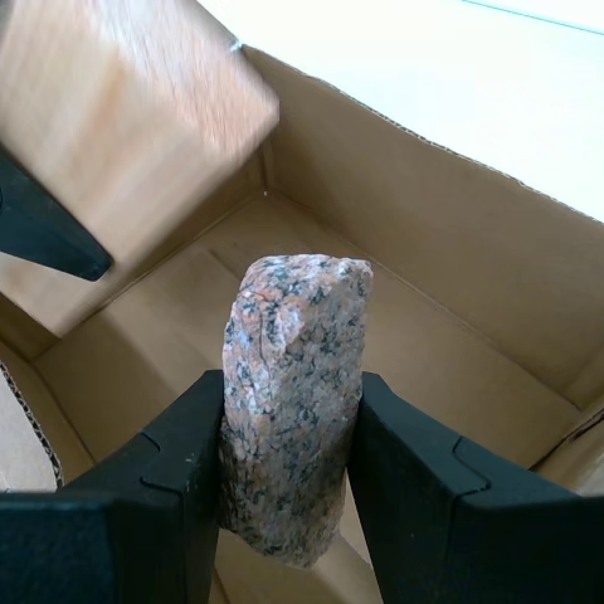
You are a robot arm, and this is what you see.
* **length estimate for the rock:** 2.2in
